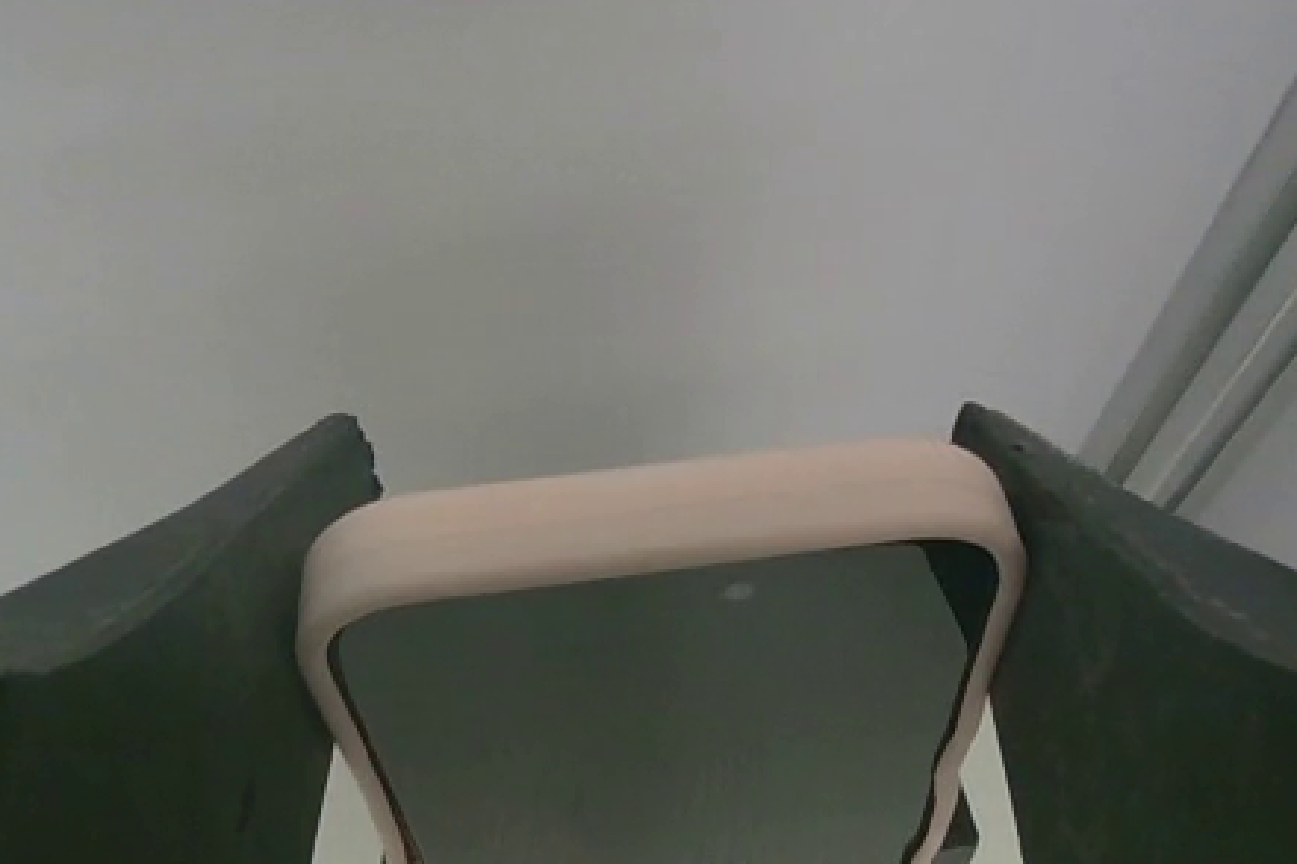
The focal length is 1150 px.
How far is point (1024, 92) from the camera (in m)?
0.28
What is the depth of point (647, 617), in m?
0.12
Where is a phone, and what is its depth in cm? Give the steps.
Location: (652, 715)
Edges: (355, 768), (982, 702)
Span in the image = √((982 − 355)² + (768 − 702)²) = 630 px
True span ≈ 7.1 cm
Distance from the camera = focal length × true span ÷ span in the image = 1150 × 7.1 ÷ 630 = 13.0 cm
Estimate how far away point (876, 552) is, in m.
0.11
